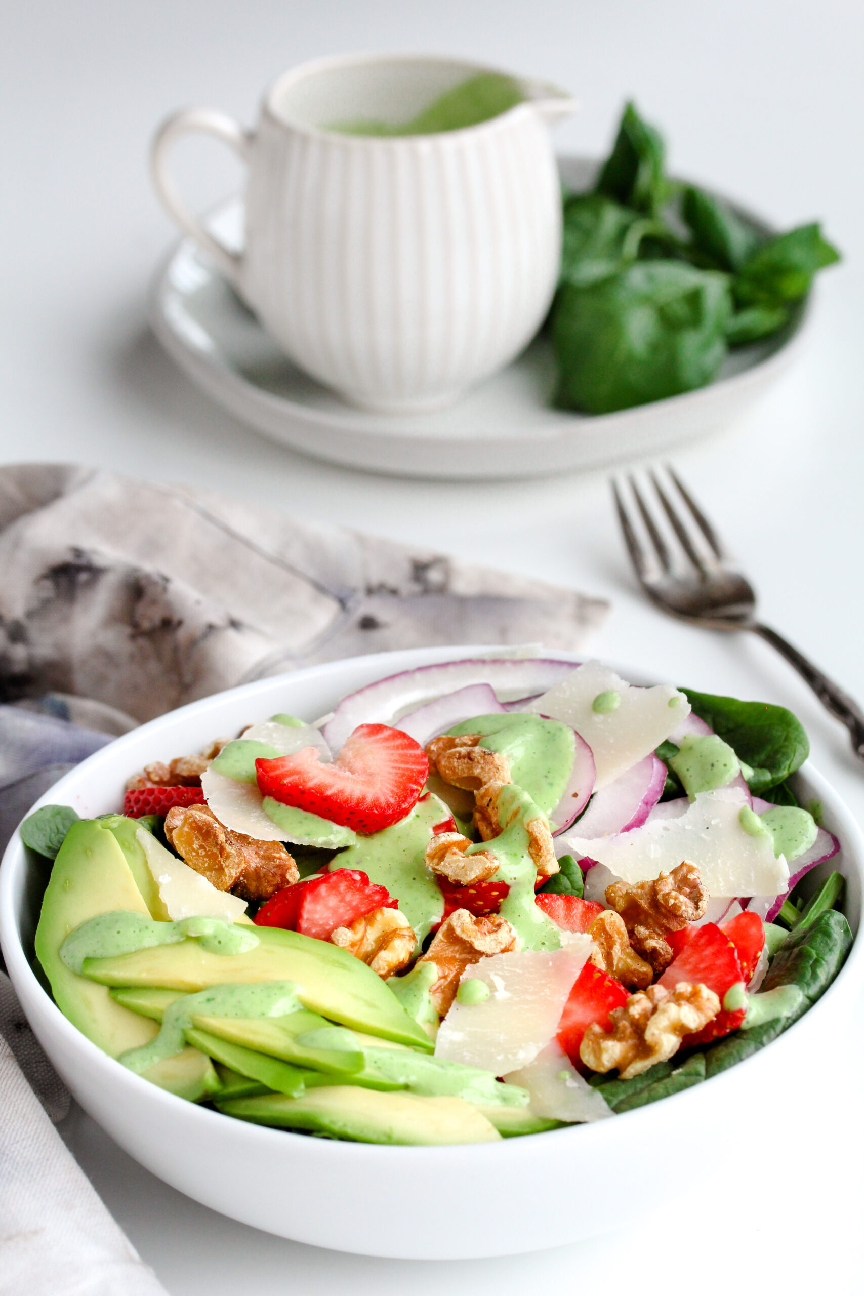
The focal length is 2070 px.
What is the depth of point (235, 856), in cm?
45.4
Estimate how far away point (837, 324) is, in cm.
84.2
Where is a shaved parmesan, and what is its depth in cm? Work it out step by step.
Position in the image: (696, 846)
Edge pixels: (566, 841), (784, 859)
Size in the image = √((784 - 566)² + (859 - 841)²) = 219 px
True size ≈ 4.9 cm
Distance from the camera = focal length × true size / size in the image = 2070 × 4.9 / 219 = 46.3 cm
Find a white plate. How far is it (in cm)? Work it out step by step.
Position in the image: (451, 433)
Edge pixels: (161, 340), (736, 417)
Size in the image = √((736 - 161)² + (417 - 340)²) = 580 px
True size ≈ 20.1 cm
Distance from the camera = focal length × true size / size in the image = 2070 × 20.1 / 580 = 71.7 cm
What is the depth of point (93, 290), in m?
0.86
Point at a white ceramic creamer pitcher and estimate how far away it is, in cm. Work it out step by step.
Position in the image: (390, 226)
Edge pixels: (180, 113), (542, 311)
Size in the image = √((542 - 180)² + (311 - 113)²) = 413 px
True size ≈ 13.7 cm
Distance from the camera = focal length × true size / size in the image = 2070 × 13.7 / 413 = 68.7 cm
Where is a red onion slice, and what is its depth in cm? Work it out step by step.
Position in the image: (439, 683)
Edge pixels: (325, 725), (574, 662)
Size in the image = √((574 - 325)² + (725 - 662)²) = 257 px
True size ≈ 6.3 cm
Distance from the camera = focal length × true size / size in the image = 2070 × 6.3 / 257 = 50.7 cm
